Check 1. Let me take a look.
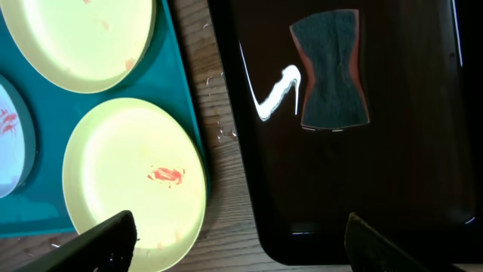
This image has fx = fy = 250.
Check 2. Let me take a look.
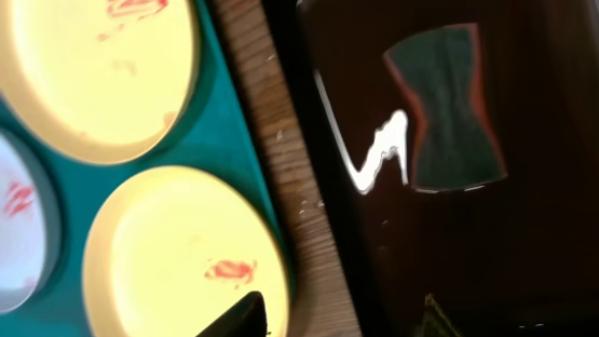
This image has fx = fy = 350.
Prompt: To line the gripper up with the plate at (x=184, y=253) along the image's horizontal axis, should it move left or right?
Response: left

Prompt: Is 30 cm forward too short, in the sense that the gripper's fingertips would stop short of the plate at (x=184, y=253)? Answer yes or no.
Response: no

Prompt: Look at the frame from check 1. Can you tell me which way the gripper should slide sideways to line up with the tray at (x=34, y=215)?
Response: left

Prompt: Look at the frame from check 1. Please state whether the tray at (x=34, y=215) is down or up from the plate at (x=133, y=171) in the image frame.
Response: down

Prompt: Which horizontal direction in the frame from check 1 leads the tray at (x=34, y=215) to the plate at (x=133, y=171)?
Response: right

